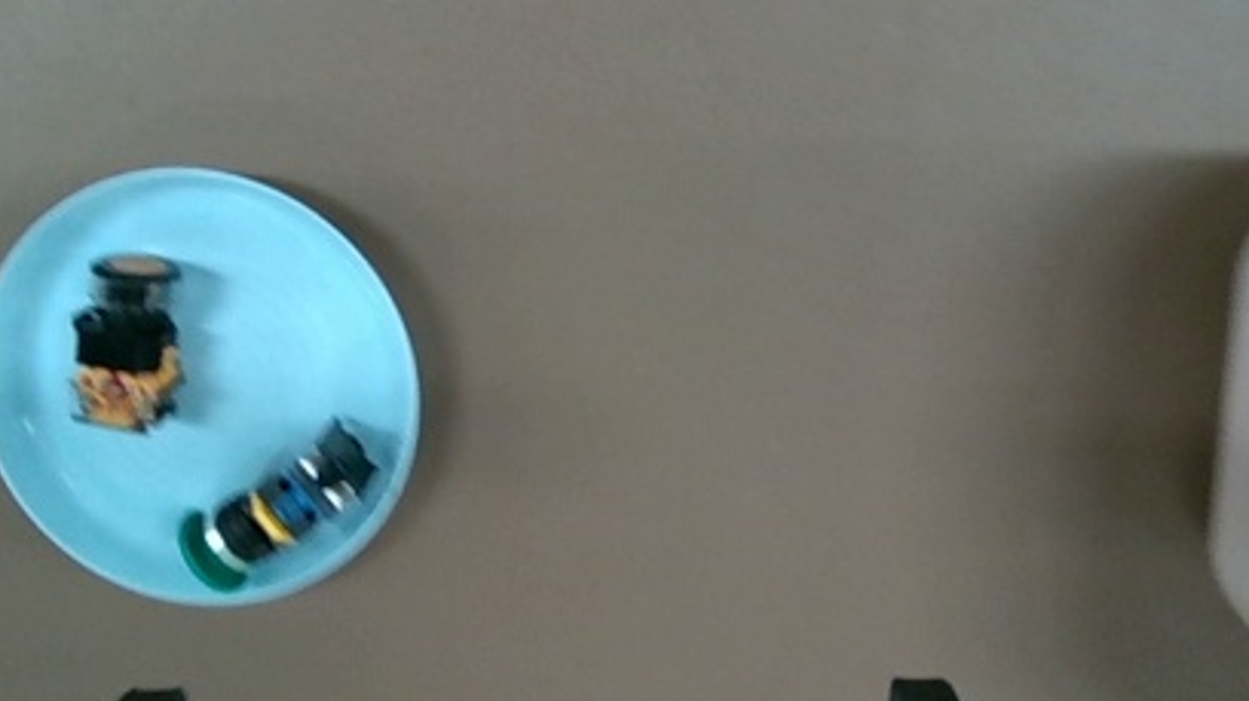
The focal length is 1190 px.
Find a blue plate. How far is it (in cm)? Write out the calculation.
Position in the image: (289, 326)
Edge pixels: (197, 169), (197, 604)
Apparent size = 604 - 169 = 435 px
Physical size ≈ 18.5 cm
Depth = focal length * physical size / apparent size = 1190 * 18.5 / 435 = 50.6 cm
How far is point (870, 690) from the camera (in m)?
0.512
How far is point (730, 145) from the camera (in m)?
0.476
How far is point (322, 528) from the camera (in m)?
0.499
